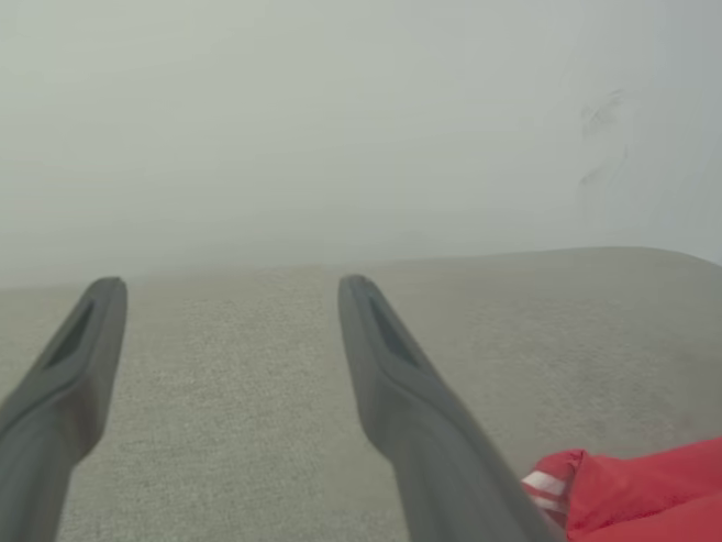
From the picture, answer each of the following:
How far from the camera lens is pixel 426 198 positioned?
744mm

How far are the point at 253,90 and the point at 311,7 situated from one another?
4.12 inches

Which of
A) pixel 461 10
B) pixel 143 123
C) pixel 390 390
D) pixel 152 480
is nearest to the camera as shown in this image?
pixel 390 390

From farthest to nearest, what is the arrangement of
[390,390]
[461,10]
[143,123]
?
[461,10] → [143,123] → [390,390]

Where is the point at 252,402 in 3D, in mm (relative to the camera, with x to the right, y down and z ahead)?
(-60, 73, 297)

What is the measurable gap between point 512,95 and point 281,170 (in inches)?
12.46

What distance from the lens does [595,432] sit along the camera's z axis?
0.33 meters

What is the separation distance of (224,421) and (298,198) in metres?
0.41

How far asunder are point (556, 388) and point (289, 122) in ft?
1.30

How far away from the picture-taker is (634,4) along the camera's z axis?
0.74m

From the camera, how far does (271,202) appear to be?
25.32 inches

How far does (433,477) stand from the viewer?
7.2cm

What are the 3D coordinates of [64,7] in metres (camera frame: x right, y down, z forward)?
(-0.272, -0.248, 0.450)

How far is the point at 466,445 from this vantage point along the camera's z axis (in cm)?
7.3

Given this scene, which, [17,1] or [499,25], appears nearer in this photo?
[17,1]

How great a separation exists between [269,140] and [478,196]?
31.8 cm

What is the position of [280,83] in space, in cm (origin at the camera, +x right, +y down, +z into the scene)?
(-8.7, -20.7, 58.0)

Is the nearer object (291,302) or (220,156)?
(291,302)

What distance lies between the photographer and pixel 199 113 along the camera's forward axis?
0.55 m

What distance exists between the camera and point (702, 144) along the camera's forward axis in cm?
93.0

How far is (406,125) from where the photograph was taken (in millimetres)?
678

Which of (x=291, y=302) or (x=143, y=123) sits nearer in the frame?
(x=291, y=302)

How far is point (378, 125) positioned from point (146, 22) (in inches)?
11.50
